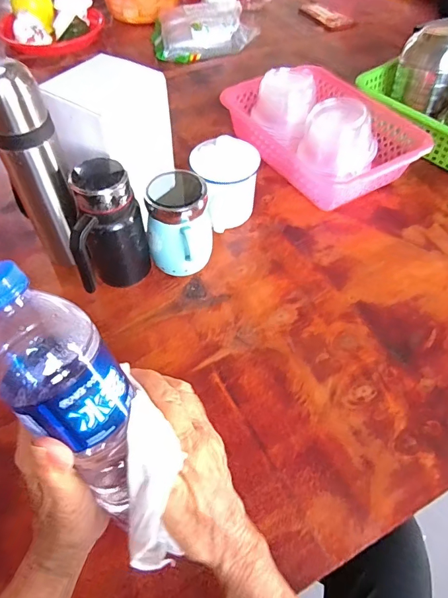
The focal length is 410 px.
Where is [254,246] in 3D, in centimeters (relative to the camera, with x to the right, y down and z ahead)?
(4.3, -7.5, 58.8)

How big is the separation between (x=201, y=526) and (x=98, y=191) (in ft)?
1.085

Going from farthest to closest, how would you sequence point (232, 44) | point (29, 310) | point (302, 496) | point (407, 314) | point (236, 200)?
point (232, 44), point (236, 200), point (407, 314), point (302, 496), point (29, 310)

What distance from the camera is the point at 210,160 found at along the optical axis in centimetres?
54.8

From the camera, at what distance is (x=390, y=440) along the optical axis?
1.423 feet

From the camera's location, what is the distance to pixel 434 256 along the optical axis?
0.574m

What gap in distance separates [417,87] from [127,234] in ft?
1.912

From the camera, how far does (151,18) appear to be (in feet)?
3.557

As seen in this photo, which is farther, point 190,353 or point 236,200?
point 236,200

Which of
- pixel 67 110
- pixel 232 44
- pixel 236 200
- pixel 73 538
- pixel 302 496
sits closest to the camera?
pixel 73 538

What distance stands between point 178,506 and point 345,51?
1051 mm

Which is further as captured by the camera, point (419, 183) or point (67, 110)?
point (419, 183)

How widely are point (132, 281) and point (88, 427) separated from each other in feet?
1.075

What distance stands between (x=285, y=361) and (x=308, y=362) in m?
0.026

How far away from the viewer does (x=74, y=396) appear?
22.5cm

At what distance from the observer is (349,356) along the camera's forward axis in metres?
0.486

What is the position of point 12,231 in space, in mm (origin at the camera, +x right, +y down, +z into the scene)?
(-315, -100, 607)

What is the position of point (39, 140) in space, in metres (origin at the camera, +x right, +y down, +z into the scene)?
(-0.194, -0.168, 0.430)

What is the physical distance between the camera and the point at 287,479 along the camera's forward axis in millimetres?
410

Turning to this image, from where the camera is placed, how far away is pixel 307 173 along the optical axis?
1.959 ft

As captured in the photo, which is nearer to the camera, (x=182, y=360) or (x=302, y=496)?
(x=302, y=496)

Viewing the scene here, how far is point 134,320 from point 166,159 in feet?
0.732

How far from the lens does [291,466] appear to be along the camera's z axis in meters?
0.417
